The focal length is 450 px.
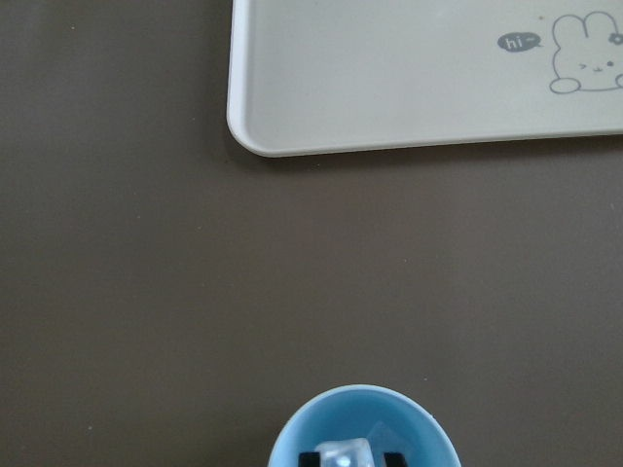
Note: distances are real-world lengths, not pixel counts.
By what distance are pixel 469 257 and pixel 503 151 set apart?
0.247 feet

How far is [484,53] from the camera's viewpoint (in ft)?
1.027

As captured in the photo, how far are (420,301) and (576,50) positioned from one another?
204mm

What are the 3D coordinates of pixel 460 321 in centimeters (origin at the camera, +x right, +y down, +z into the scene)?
(8.7, 5.2, 26.3)

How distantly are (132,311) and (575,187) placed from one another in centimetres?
29.0

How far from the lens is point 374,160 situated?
0.988ft

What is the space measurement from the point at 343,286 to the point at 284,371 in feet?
0.202

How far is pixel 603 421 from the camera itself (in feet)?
0.783

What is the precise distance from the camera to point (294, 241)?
0.291 metres

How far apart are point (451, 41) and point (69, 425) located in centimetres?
35.7

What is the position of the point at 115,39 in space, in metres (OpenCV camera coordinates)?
(-0.159, -0.155, 0.361)

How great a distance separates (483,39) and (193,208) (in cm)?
23.5

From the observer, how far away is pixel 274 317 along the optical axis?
0.278 metres

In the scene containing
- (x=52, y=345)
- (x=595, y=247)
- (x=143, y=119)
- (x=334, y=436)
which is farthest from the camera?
(x=143, y=119)

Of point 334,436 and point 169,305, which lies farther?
point 169,305

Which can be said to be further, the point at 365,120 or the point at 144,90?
the point at 144,90

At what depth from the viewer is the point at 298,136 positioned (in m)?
0.312

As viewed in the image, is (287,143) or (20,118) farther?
(20,118)

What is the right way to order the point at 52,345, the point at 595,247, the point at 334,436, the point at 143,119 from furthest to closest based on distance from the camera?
the point at 143,119 → the point at 52,345 → the point at 595,247 → the point at 334,436

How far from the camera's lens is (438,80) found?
0.311 metres

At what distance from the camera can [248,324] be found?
27.9 cm

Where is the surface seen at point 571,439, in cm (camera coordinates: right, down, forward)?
(13.8, 11.0, 23.8)

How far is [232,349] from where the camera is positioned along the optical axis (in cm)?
27.5
